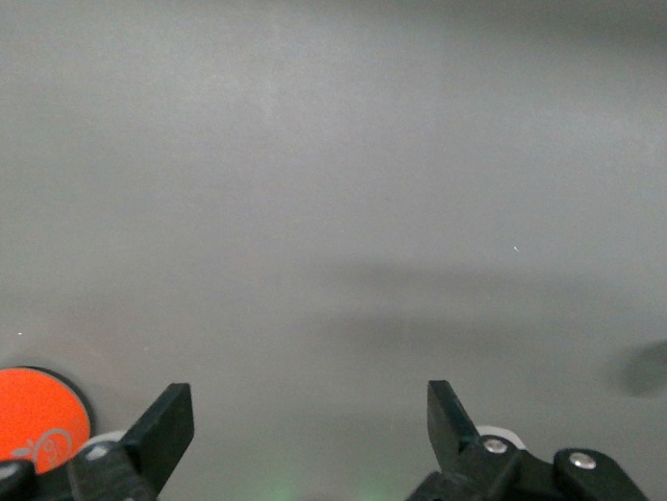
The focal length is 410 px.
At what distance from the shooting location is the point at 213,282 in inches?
22.42

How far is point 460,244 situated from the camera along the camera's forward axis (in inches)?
21.79

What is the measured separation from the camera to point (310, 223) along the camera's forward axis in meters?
0.549

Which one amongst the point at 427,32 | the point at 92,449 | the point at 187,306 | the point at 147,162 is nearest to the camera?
the point at 92,449

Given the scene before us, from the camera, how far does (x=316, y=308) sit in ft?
1.892

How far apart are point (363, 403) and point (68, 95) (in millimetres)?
585

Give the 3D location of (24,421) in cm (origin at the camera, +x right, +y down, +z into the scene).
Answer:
(-41.6, 22.1, 53.5)

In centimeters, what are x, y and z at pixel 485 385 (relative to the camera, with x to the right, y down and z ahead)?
(22.2, 19.6, 60.2)

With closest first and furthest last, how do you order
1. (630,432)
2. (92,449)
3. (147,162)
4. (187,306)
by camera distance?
1. (92,449)
2. (147,162)
3. (187,306)
4. (630,432)

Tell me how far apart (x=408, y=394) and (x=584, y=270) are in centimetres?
30.7

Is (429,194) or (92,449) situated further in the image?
(429,194)

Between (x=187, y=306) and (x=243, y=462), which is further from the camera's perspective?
(x=243, y=462)

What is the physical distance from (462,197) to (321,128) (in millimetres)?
207

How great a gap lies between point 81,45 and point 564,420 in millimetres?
851

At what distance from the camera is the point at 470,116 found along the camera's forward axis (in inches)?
20.30

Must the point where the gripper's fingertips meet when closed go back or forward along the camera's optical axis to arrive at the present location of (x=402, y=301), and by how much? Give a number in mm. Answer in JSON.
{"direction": "forward", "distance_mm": 408}

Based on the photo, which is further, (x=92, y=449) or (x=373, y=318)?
(x=373, y=318)

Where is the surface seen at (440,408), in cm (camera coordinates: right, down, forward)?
(3.4, 5.0, 13.2)

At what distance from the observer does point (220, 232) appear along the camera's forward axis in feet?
1.814

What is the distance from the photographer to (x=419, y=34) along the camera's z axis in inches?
19.46

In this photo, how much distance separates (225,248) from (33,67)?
1.075ft

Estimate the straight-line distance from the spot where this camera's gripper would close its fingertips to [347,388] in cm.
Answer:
46.3

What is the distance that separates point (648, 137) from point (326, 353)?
0.519 m

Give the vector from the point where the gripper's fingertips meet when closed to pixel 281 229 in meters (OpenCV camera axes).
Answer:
(-0.064, -0.097, 0.387)

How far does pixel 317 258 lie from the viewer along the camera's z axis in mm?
560

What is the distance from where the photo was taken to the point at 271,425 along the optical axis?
622 mm

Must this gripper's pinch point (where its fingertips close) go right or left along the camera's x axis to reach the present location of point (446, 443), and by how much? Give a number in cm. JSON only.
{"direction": "right", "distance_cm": 4.5}
